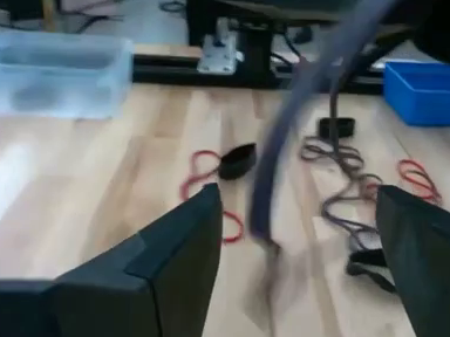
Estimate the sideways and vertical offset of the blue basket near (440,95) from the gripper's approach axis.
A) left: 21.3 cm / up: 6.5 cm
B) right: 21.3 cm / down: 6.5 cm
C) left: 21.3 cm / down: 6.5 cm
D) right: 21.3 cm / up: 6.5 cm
B

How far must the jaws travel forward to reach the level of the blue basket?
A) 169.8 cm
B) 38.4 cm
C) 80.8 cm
B

